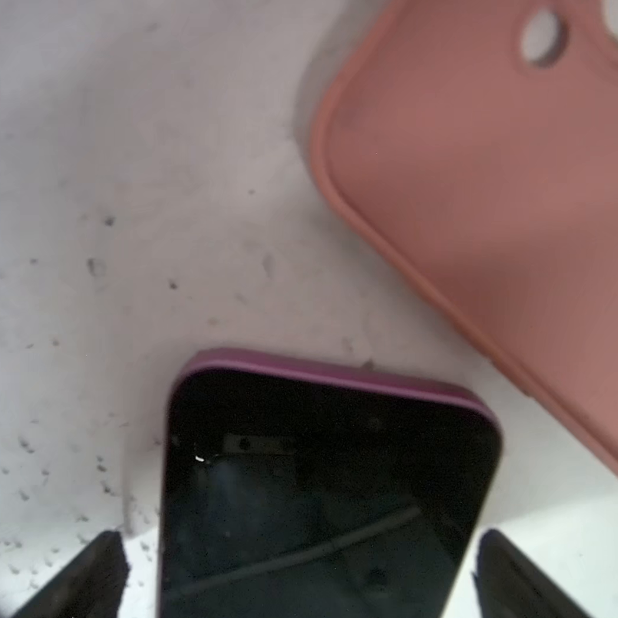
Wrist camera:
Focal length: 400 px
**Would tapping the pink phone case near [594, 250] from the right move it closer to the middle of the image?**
Yes

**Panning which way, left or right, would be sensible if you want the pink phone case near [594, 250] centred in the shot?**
Right

